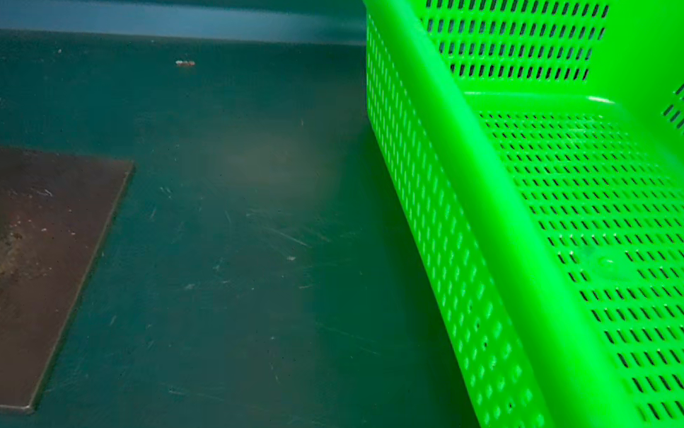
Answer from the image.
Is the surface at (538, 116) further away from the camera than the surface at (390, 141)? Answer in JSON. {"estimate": true}
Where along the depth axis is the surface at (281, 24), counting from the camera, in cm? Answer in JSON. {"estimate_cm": 37.3}
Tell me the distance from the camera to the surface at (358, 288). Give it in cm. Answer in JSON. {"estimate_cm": 22.1}
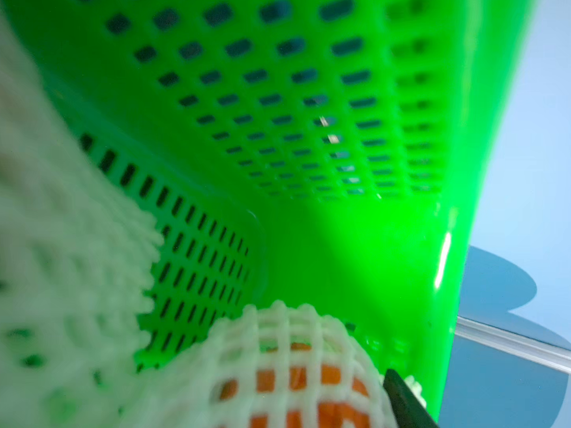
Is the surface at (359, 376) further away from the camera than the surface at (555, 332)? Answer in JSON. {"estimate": false}
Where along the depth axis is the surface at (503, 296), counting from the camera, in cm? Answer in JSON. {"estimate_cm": 37.4}
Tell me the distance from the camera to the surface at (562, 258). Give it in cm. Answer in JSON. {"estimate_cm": 22.7}
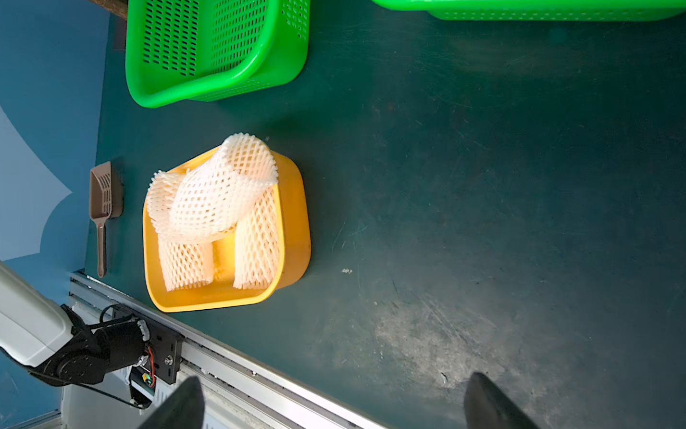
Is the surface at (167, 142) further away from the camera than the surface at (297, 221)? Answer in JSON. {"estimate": true}
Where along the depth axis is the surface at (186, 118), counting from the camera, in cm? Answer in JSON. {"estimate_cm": 51.0}
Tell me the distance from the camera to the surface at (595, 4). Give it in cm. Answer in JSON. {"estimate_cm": 17.5}
